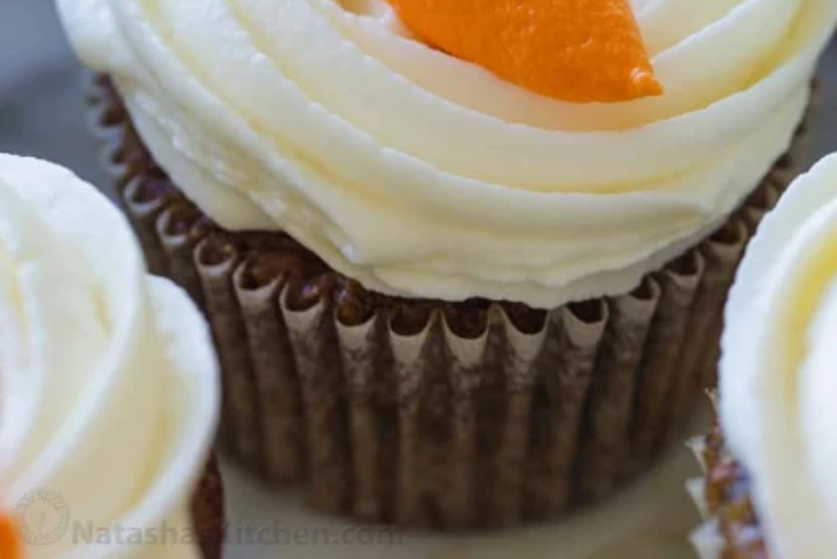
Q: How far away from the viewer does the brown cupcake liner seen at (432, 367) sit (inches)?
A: 7.4 inches
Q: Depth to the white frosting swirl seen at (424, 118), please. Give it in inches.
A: 7.1 inches
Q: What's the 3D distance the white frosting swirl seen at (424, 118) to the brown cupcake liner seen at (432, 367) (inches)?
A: 0.9 inches
